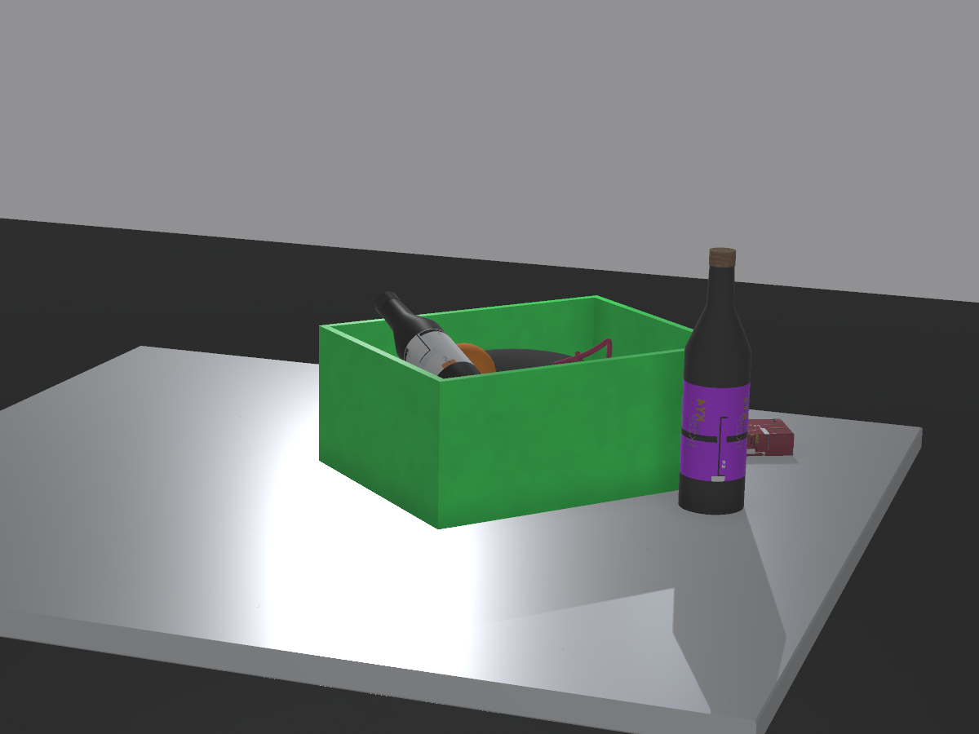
pixel (734, 404) distance to camera (m):
2.49
nearer of pixel (404, 479) and pixel (813, 391):
pixel (404, 479)
range pixel (550, 349) to the bottle @ (715, 400) (m):
0.39
range to the bottle @ (715, 400) (m):
2.48
